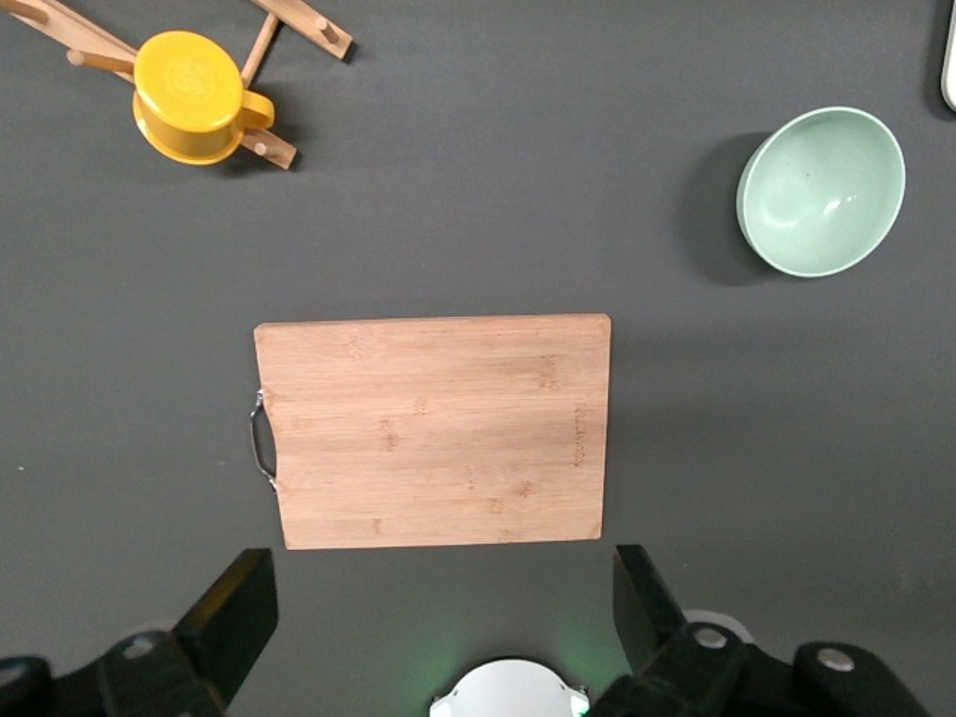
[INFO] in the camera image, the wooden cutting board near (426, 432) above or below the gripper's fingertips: Above.
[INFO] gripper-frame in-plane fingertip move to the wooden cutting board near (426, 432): Left 45 mm / down 39 mm.
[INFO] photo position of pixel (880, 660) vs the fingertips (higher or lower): Lower.
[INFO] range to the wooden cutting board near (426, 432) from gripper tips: 405 mm.
